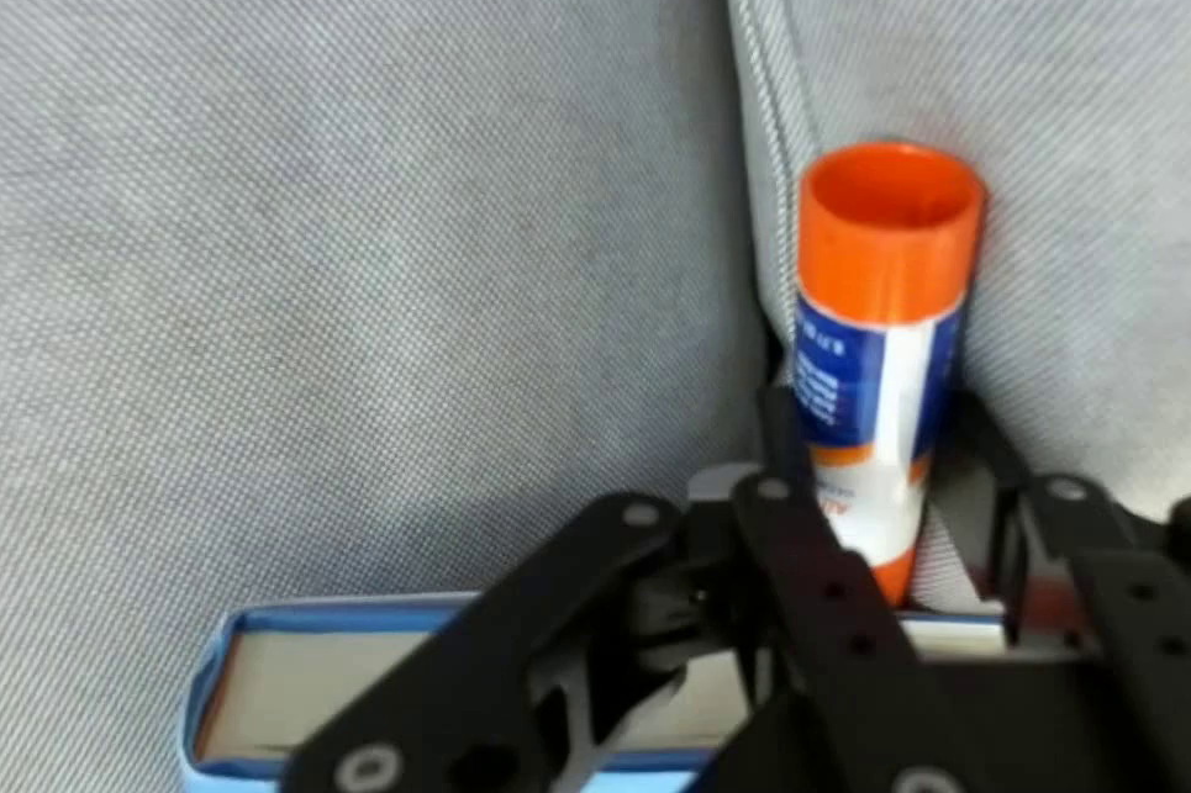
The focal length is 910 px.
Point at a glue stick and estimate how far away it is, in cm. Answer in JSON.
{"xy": [883, 375], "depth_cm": 14.1}
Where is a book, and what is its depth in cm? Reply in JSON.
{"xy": [309, 683], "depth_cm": 14.5}
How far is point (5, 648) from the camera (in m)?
0.156
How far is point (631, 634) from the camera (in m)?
0.117
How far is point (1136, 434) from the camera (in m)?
0.143
